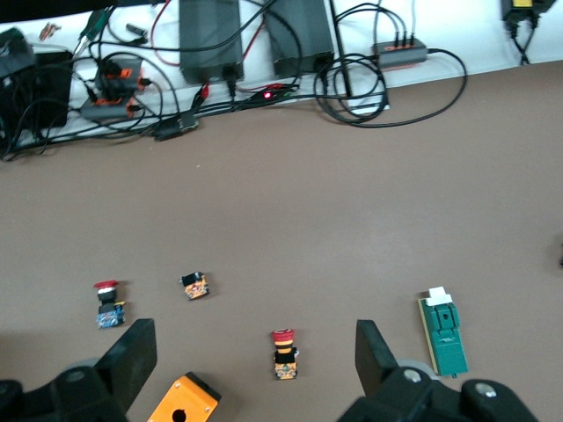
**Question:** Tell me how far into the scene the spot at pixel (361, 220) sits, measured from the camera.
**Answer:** 61.5 cm

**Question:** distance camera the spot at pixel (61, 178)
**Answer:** 66.7 cm

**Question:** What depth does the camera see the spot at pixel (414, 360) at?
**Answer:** 55.9 cm

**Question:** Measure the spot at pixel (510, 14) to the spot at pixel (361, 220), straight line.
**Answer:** 52.2 cm

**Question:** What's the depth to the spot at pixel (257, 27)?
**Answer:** 71.4 cm

